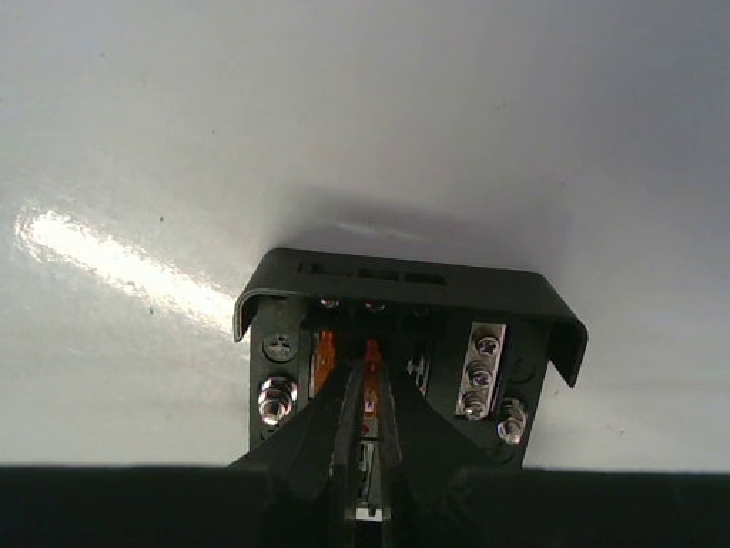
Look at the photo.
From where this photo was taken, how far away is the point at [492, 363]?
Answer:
Looks like 14.7 cm.
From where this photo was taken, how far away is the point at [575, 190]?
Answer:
Looks like 15.5 cm.
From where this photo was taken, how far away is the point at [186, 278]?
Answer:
Looks like 16.7 cm.
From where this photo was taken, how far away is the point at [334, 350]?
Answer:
Looks like 14.8 cm.
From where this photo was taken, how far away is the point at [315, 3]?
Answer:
Looks like 13.9 cm.
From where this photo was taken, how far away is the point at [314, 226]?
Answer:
Looks like 16.0 cm.
